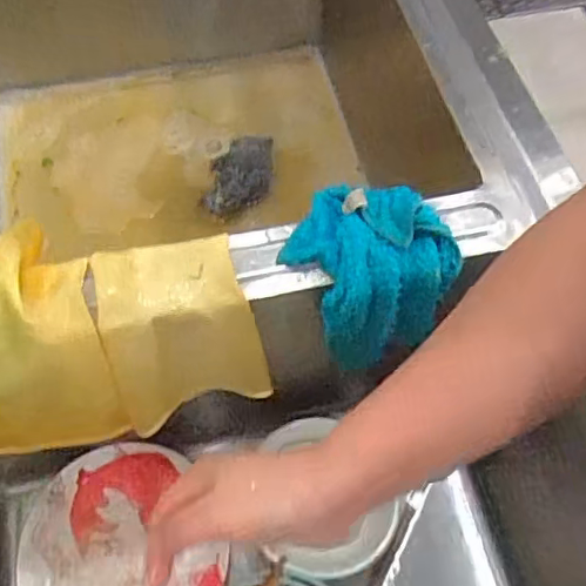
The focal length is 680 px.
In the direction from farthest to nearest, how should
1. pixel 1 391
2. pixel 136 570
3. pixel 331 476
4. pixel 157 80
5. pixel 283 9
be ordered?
pixel 283 9 → pixel 157 80 → pixel 136 570 → pixel 1 391 → pixel 331 476

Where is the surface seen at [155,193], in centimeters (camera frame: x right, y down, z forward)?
(-18.2, -13.3, 88.6)

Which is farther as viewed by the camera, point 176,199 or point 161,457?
point 176,199

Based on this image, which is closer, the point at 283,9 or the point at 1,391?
the point at 1,391

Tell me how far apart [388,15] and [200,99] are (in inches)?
11.52

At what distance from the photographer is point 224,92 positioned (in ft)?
3.236

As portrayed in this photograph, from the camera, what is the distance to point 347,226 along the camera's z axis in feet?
1.719

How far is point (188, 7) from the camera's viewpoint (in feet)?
3.544

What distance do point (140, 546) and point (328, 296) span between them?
0.356 metres

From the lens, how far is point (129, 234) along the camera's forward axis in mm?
867

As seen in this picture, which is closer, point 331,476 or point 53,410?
point 331,476

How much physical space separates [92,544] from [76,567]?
24 mm

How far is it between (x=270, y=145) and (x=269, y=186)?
0.073 meters

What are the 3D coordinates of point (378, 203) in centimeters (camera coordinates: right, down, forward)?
(6.6, -7.0, 52.9)

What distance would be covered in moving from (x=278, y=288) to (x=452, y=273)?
0.440 ft

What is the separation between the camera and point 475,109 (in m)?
0.627

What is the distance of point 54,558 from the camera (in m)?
0.669

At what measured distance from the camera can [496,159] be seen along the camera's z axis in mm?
582

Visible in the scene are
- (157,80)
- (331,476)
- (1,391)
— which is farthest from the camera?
(157,80)

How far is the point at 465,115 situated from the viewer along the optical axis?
0.626 metres

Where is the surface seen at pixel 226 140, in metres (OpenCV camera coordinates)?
(-0.094, -0.215, 0.938)

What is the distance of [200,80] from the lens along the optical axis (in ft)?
3.248
